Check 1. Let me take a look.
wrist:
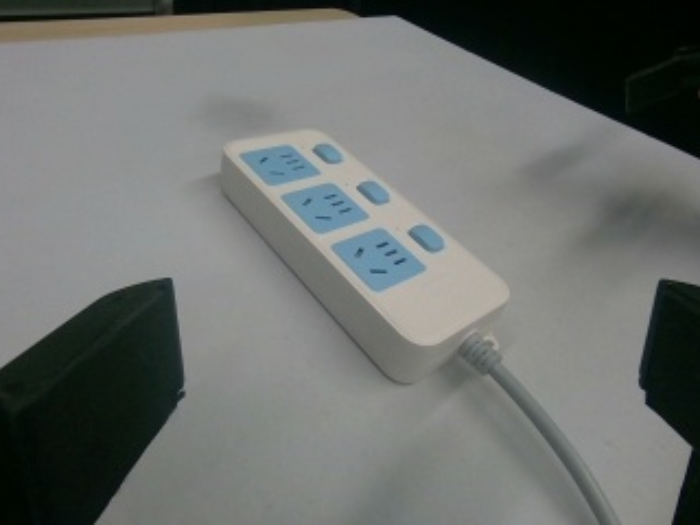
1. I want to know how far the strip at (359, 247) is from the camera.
224 mm.
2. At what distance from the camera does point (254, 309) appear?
223 mm.
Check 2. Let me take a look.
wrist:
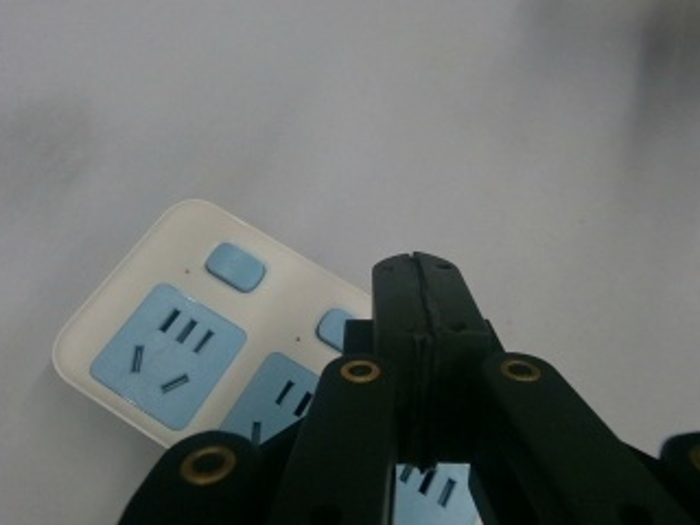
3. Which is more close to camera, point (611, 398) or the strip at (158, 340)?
The strip at (158, 340).
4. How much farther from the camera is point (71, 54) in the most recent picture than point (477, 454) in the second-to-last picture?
35 mm.
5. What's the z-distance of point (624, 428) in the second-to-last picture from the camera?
214 mm.
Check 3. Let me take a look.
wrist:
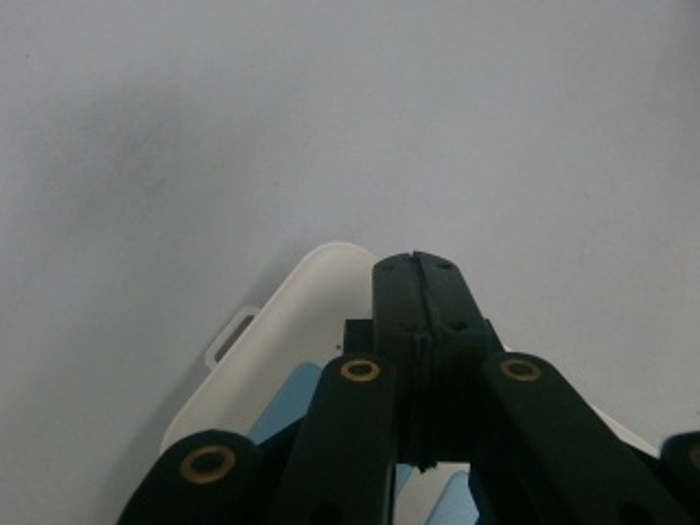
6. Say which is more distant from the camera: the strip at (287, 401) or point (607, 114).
Point (607, 114).
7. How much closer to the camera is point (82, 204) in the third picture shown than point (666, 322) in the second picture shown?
42 mm.
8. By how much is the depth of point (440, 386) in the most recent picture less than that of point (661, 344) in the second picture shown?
115 mm.
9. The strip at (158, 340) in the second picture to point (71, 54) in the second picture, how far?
159 mm.
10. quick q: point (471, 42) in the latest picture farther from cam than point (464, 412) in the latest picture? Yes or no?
Yes.
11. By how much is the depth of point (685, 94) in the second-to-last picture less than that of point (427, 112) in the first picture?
189 mm.
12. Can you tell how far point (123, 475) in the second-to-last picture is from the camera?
160 mm.
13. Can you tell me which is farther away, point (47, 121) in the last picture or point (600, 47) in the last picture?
Point (600, 47) in the last picture.
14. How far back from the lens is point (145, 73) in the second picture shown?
222 mm.
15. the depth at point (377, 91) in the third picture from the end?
446 mm.
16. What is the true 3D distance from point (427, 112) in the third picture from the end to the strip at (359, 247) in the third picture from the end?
257 mm.
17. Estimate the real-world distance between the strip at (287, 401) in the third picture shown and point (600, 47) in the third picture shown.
200 mm.
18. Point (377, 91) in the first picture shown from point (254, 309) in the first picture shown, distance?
298 mm.
